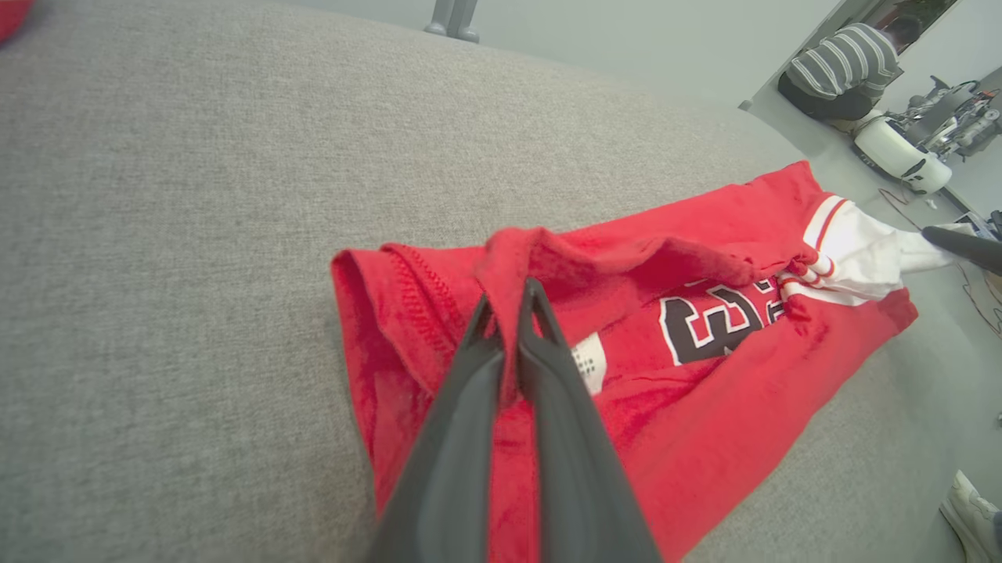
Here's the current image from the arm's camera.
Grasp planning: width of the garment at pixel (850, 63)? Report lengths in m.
About 0.47 metres across.
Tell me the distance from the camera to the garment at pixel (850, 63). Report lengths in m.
The depth is 1.96 metres.
